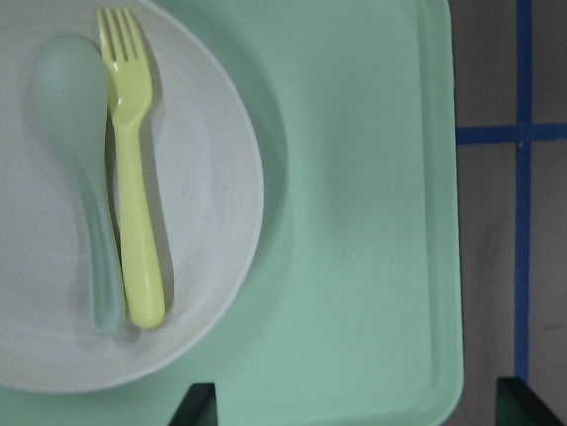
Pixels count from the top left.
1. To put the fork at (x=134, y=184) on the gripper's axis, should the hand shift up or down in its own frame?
Up.
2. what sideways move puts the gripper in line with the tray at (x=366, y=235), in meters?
0.015 meters right.
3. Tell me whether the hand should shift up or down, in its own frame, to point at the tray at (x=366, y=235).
Up.
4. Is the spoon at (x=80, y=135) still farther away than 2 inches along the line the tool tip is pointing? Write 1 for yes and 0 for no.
1
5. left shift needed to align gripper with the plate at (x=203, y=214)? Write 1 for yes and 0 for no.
1
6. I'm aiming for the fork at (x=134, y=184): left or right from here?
Left.
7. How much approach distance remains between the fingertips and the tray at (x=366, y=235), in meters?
Approx. 0.111 meters.
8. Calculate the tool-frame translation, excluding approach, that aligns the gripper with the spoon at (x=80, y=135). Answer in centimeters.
13.5 centimeters left; 9.6 centimeters up.
